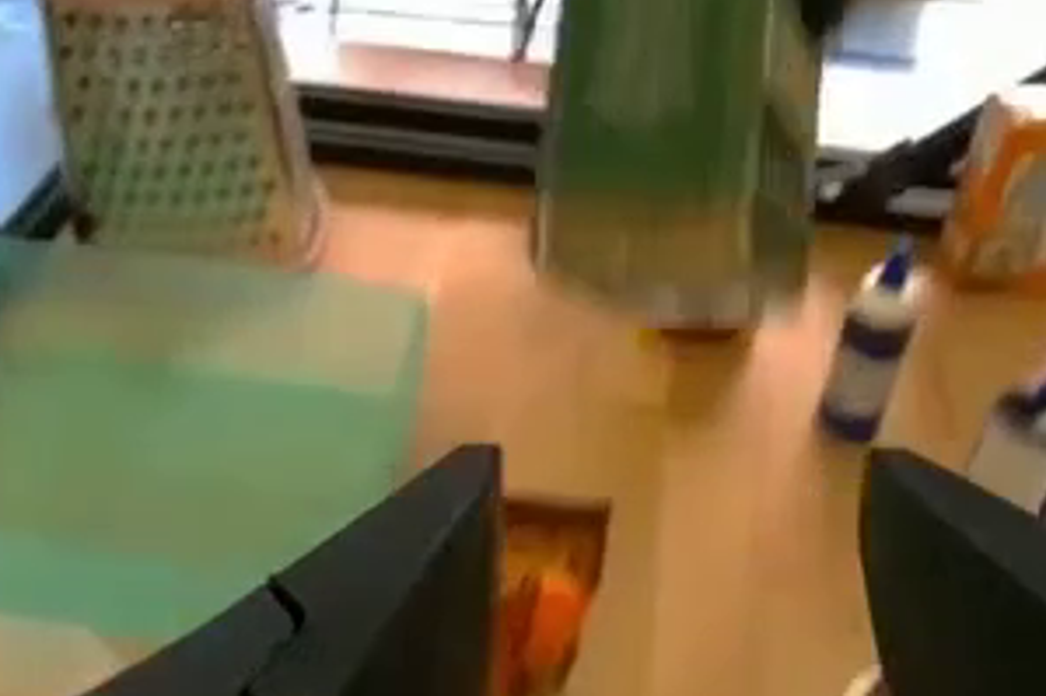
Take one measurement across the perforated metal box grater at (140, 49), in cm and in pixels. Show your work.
Real span ≈ 11.5 cm
Edges: (51, 66), (275, 25)
Apparent span = √((275 - 51)² + (66 - 25)²) = 228 px
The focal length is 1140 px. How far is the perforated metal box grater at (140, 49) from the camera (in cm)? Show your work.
Distance from the camera = focal length × real span / apparent span = 1140 × 11.5 / 228 = 57.5 cm
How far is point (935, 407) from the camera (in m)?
0.634
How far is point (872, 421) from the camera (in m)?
0.601
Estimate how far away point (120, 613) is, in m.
0.464
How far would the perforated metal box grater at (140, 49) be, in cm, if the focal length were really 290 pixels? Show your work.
Distance from the camera = focal length × real span / apparent span = 290 × 11.5 / 228 = 14.6 cm
